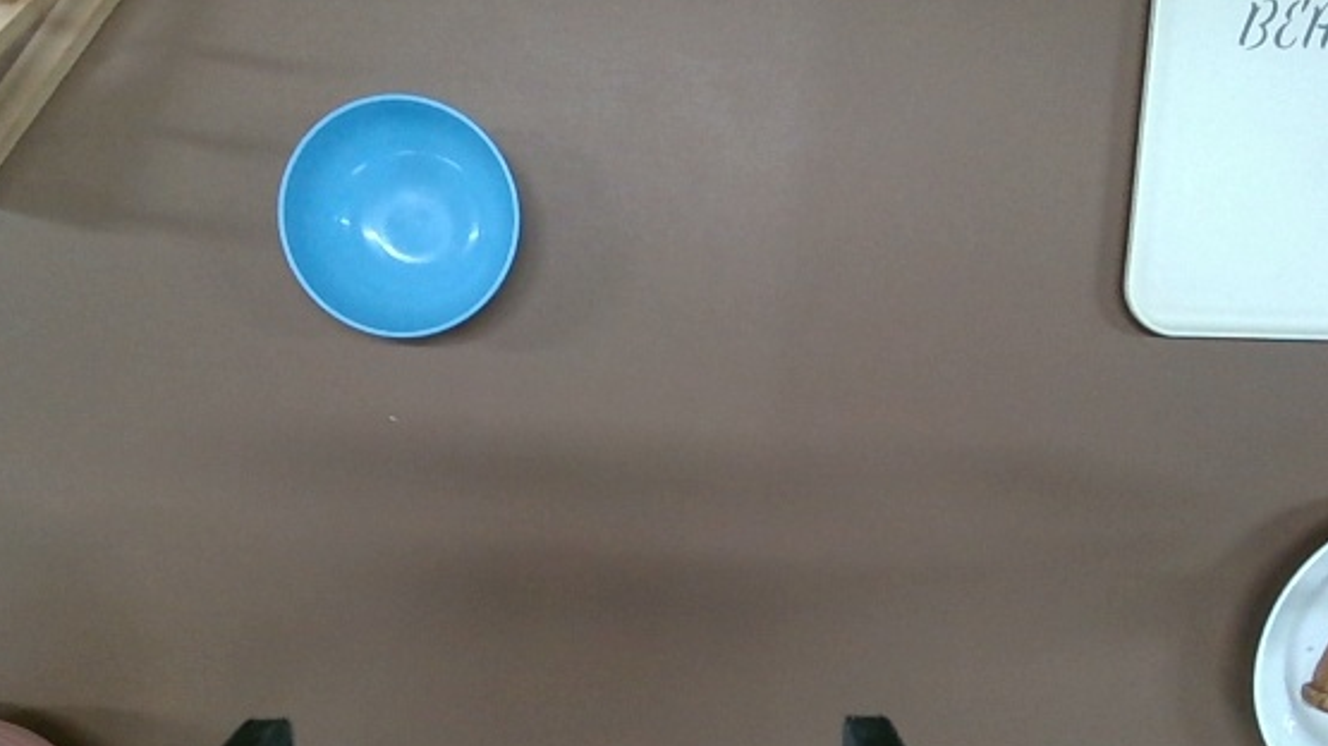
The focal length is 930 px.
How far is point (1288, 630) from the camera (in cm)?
59.9
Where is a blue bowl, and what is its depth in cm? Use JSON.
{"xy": [396, 206], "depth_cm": 55.2}
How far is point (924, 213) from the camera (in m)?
0.57
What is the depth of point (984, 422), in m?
0.59
